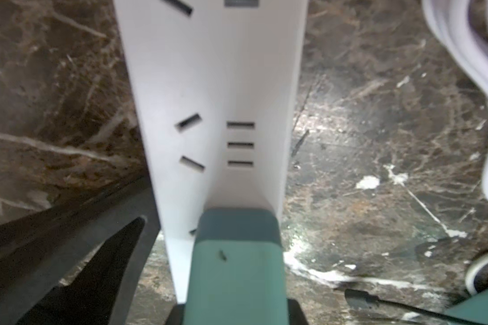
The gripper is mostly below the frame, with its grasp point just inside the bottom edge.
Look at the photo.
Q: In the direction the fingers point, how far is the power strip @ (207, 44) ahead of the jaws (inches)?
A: 0.3 in
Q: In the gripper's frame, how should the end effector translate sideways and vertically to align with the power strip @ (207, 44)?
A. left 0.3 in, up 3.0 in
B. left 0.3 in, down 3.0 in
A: A
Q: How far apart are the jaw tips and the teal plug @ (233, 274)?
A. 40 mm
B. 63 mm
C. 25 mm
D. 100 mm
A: C
